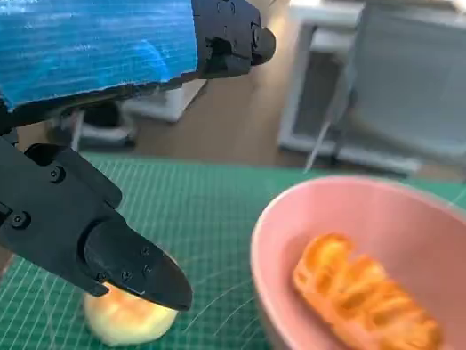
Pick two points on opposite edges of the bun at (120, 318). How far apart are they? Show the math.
Physical size ≈ 6.6 cm
Endpoints: (84, 304), (161, 335)
Apparent size = √((161 − 84)² + (335 − 304)²) = 83 px
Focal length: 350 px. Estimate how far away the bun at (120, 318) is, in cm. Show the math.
Depth = focal length × physical size / apparent size = 350 × 6.6 / 83 = 27.8 cm
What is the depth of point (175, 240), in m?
0.37
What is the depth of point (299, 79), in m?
1.34
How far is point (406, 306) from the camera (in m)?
0.25
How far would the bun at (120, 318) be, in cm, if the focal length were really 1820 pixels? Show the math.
Depth = focal length × physical size / apparent size = 1820 × 6.6 / 83 = 144.7 cm
